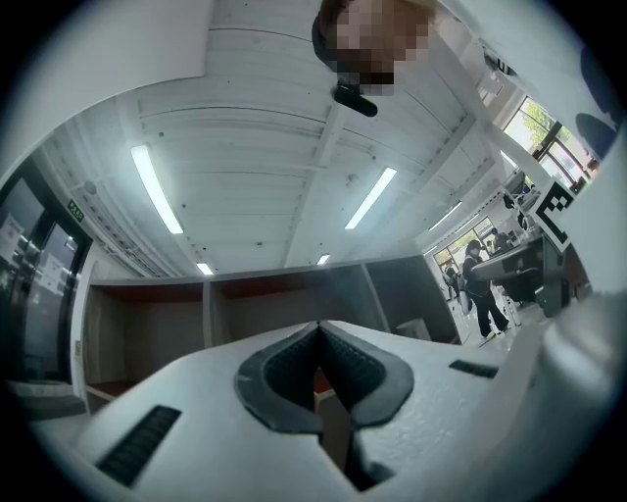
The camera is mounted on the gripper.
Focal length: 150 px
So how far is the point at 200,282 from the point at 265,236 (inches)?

107.7 in

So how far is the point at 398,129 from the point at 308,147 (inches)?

47.2 in

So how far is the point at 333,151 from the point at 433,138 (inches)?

63.5 in

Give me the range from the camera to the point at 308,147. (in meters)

1.517 m

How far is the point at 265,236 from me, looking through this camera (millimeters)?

2813 mm

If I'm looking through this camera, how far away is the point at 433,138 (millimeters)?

1542 mm

